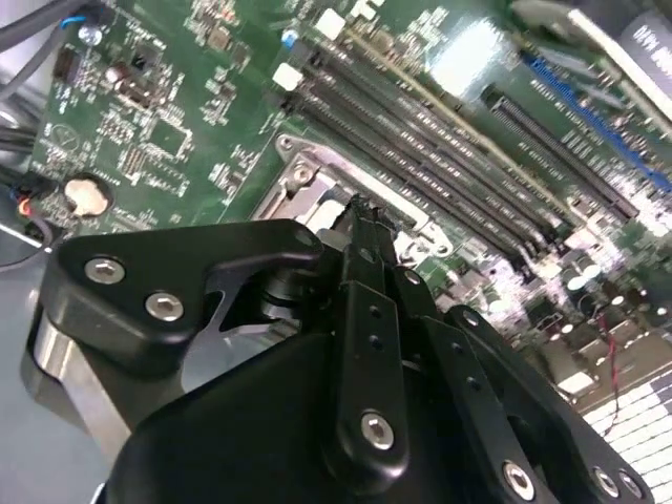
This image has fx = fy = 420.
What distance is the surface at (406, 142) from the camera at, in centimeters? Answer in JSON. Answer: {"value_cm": 18.1}
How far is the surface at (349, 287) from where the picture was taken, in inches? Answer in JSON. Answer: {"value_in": 3.8}
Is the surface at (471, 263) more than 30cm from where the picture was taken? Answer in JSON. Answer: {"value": false}
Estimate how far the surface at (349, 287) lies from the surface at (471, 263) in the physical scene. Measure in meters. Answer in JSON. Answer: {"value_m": 0.138}
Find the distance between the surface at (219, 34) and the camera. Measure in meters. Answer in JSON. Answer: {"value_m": 0.161}
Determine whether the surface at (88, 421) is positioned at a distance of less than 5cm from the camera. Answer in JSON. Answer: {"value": false}
